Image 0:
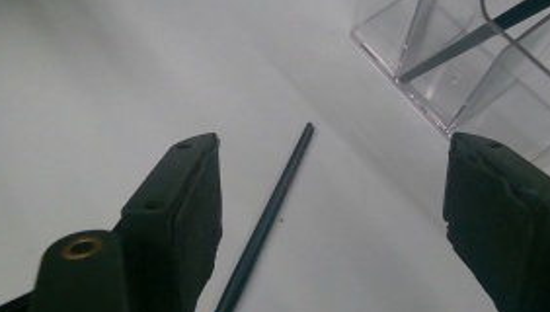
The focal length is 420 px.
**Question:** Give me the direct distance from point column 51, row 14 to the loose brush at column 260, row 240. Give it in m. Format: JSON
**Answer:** {"answer_m": 0.199}

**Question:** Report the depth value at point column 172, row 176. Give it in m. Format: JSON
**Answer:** {"answer_m": 0.080}

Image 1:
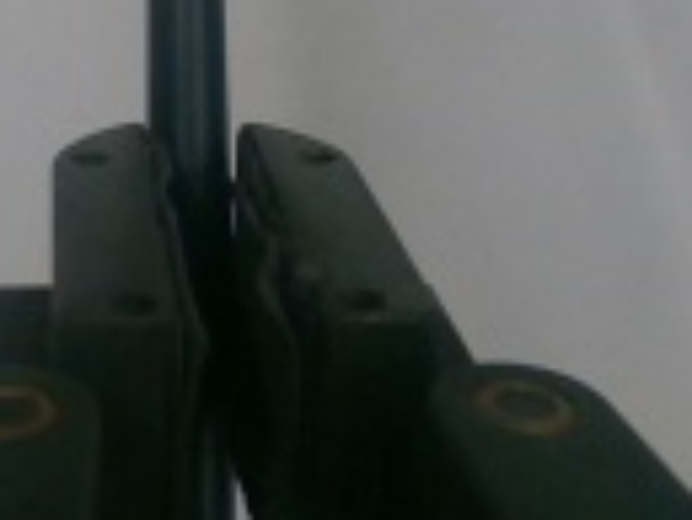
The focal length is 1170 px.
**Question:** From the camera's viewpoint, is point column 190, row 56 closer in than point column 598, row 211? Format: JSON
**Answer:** {"answer": true}

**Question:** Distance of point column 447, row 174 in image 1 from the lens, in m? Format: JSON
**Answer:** {"answer_m": 0.195}

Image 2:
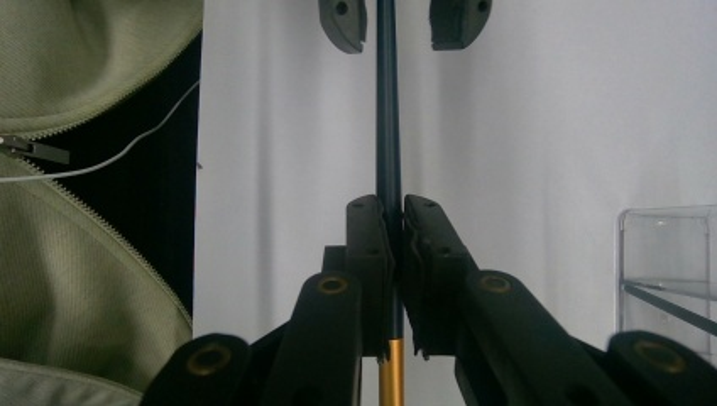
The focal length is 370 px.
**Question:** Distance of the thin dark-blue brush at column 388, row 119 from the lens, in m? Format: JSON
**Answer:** {"answer_m": 0.090}

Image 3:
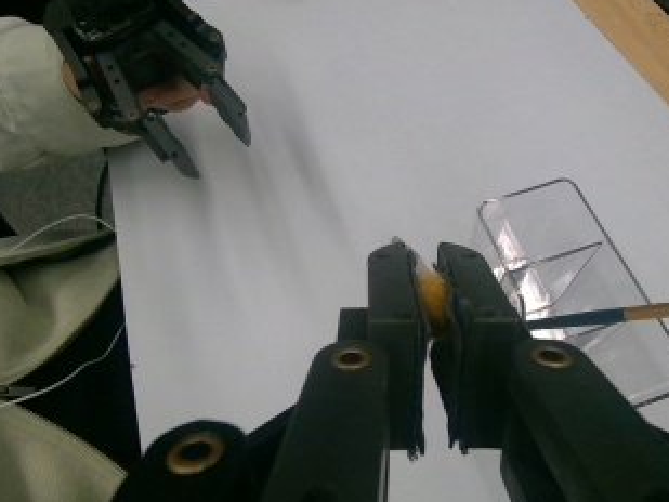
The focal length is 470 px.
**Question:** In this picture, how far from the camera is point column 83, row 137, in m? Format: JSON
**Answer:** {"answer_m": 0.393}

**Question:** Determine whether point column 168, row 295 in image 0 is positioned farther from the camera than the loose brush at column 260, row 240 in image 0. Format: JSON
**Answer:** {"answer": false}

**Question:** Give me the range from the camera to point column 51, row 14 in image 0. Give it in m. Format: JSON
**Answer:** {"answer_m": 0.273}

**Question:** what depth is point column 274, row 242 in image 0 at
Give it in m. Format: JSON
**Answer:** {"answer_m": 0.212}

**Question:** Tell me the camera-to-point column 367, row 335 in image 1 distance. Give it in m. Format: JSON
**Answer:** {"answer_m": 0.077}

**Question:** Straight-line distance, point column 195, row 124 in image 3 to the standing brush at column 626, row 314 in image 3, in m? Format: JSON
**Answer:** {"answer_m": 0.387}

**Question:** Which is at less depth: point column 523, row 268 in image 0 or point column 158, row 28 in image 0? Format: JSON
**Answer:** {"answer": "point column 523, row 268 in image 0"}

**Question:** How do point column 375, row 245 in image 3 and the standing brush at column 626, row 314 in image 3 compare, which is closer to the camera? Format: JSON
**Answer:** {"answer": "standing brush at column 626, row 314 in image 3"}

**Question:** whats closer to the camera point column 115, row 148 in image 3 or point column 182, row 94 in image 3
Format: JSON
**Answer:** {"answer": "point column 182, row 94 in image 3"}

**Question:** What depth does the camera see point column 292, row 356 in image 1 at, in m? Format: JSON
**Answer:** {"answer_m": 0.078}

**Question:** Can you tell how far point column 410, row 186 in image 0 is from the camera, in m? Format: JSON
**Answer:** {"answer_m": 0.215}

